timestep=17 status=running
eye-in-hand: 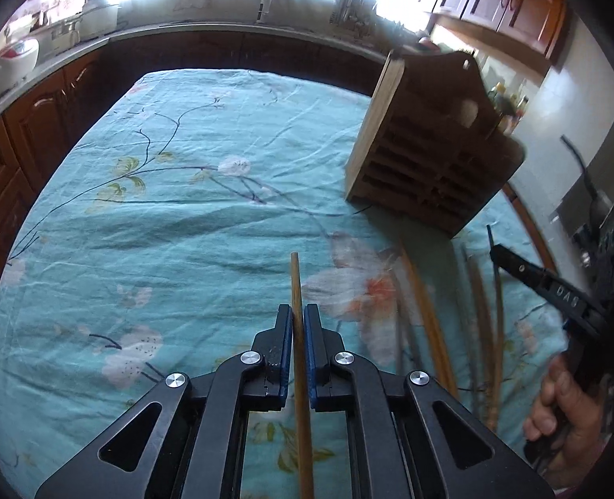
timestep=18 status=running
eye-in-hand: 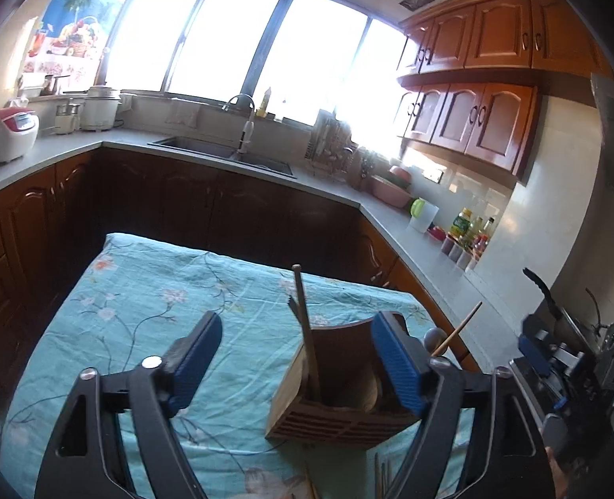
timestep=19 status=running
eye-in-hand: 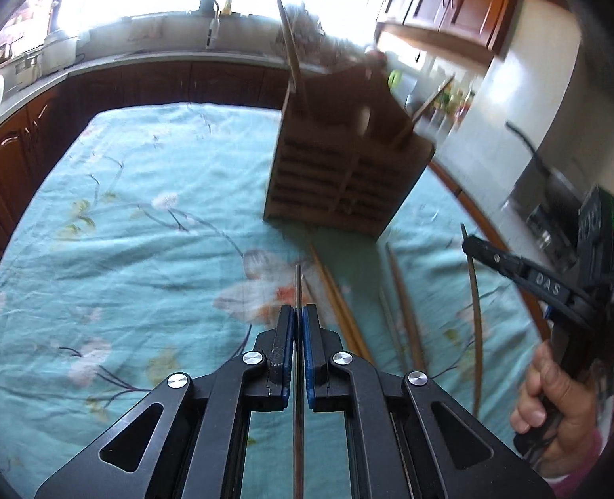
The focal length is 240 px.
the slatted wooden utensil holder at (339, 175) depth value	22 cm.
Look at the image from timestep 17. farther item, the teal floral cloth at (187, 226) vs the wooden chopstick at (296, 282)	The teal floral cloth.
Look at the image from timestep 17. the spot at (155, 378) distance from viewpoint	10 cm.
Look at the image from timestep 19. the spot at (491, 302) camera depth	29 cm.
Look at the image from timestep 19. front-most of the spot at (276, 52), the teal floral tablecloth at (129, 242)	The teal floral tablecloth at (129, 242).
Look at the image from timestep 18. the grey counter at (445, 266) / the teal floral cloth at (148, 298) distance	96 cm.
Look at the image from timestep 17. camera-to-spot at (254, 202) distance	19 cm.
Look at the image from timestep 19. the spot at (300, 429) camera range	10 cm.
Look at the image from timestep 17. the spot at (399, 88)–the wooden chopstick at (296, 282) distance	15 cm.
